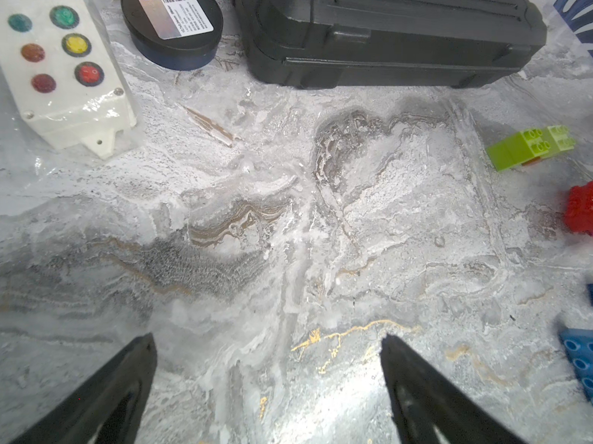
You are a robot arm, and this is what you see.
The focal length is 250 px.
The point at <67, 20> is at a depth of 14.1 cm.
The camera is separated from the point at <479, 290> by 27.0 cm.
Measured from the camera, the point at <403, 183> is 27.0 cm away.
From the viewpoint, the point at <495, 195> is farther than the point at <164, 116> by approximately 12.9 cm.
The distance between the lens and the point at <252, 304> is 18.2 cm.
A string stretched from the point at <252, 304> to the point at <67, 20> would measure 21.4 cm.
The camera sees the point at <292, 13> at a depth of 17.7 cm.
